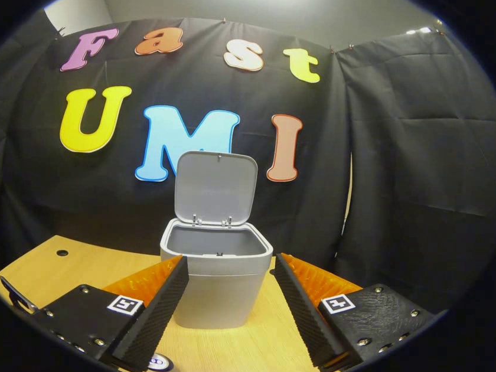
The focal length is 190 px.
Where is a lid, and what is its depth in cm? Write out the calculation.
Location: (215, 181)
Opposite edges: (175, 185), (254, 191)
Apparent size = sqrt((254 - 175)^2 + (191 - 185)^2) = 79 px
Physical size ≈ 19.9 cm
Depth = focal length * physical size / apparent size = 190 * 19.9 / 79 = 47.9 cm
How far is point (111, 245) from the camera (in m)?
0.641
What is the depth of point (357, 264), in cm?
66.2
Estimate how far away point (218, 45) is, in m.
0.676
